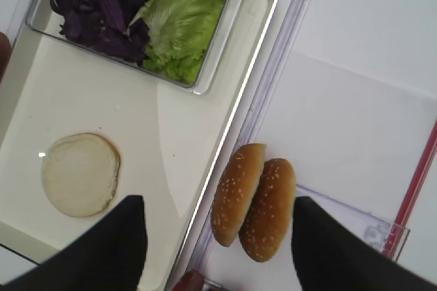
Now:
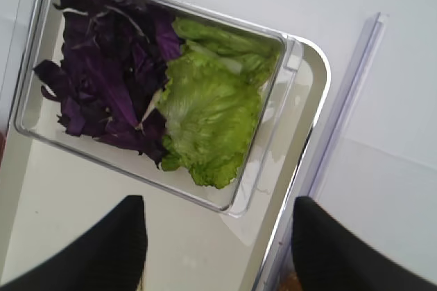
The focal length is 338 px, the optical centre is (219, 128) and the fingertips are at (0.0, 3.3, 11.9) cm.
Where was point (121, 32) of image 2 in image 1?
out of view
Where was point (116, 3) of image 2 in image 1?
out of view
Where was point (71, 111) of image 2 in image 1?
[72, 21]
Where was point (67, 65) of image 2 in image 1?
out of view
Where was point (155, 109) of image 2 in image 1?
[140, 18]
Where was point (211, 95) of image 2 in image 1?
[185, 1]
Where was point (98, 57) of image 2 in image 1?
out of view
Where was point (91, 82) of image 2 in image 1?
out of view
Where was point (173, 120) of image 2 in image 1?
[154, 29]
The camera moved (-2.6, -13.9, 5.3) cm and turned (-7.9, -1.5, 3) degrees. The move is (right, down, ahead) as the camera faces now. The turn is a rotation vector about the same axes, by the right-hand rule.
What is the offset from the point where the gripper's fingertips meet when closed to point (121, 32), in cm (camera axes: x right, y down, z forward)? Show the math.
Match in image 1: out of view, so can't triangulate
Depth ~ 26.9 cm
Right of the camera = (x - centre x) * depth / focal length = (121 - 219) * 26.9 / 338 = -7.8 cm
Down from the camera = (y - centre y) * depth / focal length = (32 - 128) * 26.9 / 338 = -7.6 cm
From the fingertips = (right, down, depth) - fingertips = (-7.8, -7.6, 26.9) - (0.0, 3.3, 11.9) = (-7.8, -10.9, 15.0) cm
Between the fingers? no
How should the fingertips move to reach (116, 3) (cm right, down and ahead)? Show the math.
Match in image 1: out of view, so can't triangulate
Depth ~ 27.3 cm
Right of the camera = (x - centre x) * depth / focal length = (116 - 219) * 27.3 / 338 = -8.3 cm
Down from the camera = (y - centre y) * depth / focal length = (3 - 128) * 27.3 / 338 = -10.1 cm
From the fingertips = (right, down, depth) - fingertips = (-8.3, -10.1, 27.3) - (0.0, 3.3, 11.9) = (-8.3, -13.4, 15.4) cm
Between the fingers? no
